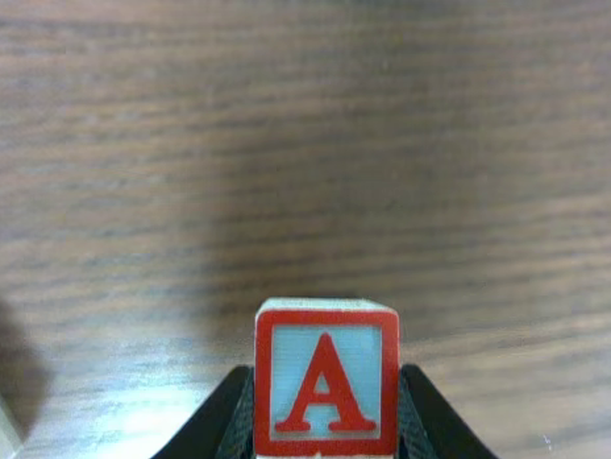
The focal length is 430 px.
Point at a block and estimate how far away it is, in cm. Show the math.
Pixel: (325, 340)
Endpoints: (256, 376), (397, 378)
Apparent size = √((397 - 256)² + (378 - 376)²) = 141 px
True size ≈ 2.8 cm
Distance = focal length · true size / apparent size = 430 · 2.8 / 141 = 8.5 cm
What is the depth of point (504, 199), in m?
0.133
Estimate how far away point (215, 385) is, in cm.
12.2
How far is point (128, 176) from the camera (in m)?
0.120
